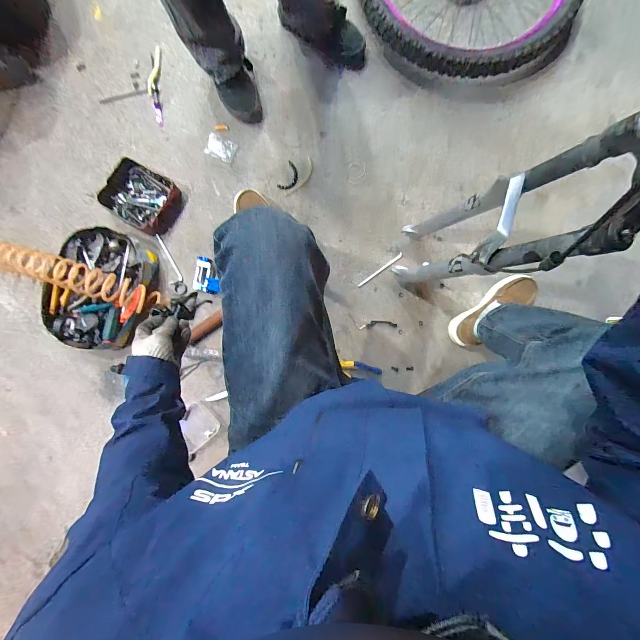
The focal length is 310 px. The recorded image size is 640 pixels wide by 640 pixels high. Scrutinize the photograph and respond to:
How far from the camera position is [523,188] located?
49.4 cm

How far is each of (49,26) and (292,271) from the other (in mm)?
1026

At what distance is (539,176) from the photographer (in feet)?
1.559

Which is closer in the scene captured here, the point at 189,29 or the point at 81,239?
the point at 189,29

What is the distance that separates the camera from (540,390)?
41.9 cm

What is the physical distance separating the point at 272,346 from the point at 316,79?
0.866 m

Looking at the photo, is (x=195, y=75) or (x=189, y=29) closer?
(x=189, y=29)

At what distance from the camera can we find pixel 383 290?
88.2 cm

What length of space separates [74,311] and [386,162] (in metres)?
0.925

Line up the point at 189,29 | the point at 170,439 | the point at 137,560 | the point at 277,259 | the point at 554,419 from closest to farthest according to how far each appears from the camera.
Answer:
1. the point at 137,560
2. the point at 277,259
3. the point at 554,419
4. the point at 170,439
5. the point at 189,29

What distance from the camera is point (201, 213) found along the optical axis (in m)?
0.842

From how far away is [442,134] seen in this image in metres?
0.886

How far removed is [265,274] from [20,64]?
3.331 ft

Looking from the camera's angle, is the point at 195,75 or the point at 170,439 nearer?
the point at 170,439

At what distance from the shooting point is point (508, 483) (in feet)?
0.730

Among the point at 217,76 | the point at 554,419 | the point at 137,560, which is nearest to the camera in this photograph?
the point at 137,560

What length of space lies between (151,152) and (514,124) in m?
1.022

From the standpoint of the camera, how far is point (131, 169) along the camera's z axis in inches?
32.08

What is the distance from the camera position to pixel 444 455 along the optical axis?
245 millimetres

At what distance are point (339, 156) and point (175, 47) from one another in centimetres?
51.4

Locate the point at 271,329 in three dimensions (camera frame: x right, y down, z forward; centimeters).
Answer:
(-5.7, 1.1, 36.4)

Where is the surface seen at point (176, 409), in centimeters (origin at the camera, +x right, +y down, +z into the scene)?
(-23.5, 14.6, 50.4)

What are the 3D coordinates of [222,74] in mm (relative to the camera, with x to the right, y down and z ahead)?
(-241, -610, 764)
